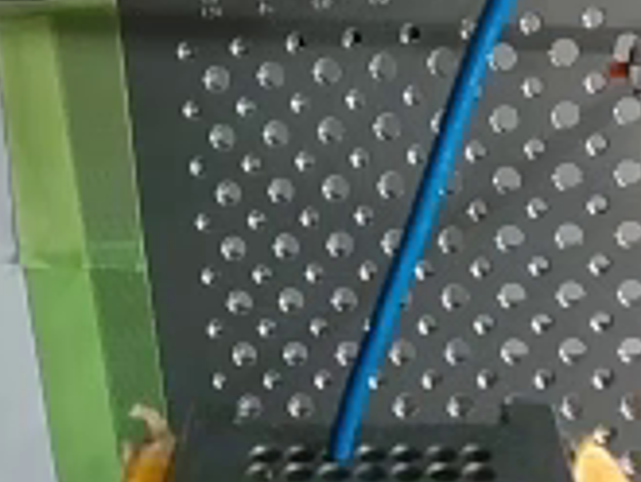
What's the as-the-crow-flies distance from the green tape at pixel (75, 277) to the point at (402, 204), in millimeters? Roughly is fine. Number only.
129

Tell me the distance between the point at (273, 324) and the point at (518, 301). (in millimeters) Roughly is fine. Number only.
90

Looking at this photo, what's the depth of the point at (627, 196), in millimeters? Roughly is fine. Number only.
386

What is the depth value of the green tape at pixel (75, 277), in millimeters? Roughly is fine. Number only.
444

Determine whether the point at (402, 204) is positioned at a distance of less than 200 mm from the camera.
no

